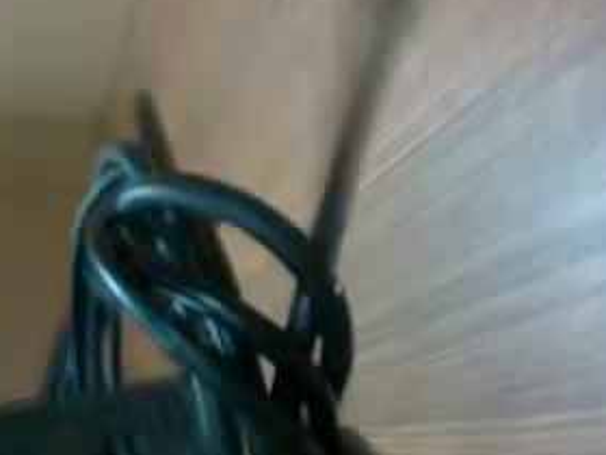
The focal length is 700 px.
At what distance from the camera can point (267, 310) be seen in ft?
1.601

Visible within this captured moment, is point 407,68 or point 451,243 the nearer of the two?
point 451,243

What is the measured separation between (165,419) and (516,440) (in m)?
0.189

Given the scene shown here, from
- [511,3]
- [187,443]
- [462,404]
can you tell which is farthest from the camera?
[462,404]

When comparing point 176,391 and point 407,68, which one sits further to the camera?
point 407,68

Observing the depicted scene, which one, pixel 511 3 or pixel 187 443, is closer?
pixel 187 443

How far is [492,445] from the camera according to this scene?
0.297 meters

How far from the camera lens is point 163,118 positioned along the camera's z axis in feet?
2.323

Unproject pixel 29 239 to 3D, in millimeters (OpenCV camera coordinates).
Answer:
(-376, 17, 926)

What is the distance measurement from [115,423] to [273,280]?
1.111ft

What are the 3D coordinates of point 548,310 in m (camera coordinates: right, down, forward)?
(0.087, 0.030, 0.268)

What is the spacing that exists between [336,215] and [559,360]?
16.3 cm

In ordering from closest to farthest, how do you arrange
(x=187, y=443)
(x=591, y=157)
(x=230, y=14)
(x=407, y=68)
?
(x=187, y=443) → (x=591, y=157) → (x=407, y=68) → (x=230, y=14)

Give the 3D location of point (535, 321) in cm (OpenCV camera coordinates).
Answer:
(8.5, 3.5, 27.4)

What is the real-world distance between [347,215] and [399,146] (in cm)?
6.0

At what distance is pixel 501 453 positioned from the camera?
29.2 centimetres

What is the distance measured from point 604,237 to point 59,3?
685 millimetres

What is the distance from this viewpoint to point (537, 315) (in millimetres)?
273

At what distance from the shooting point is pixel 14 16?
76.4 cm

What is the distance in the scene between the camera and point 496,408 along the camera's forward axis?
0.293 meters

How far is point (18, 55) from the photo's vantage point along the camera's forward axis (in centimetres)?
83.2

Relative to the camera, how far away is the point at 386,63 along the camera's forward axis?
0.354 meters

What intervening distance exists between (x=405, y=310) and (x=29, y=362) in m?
0.678
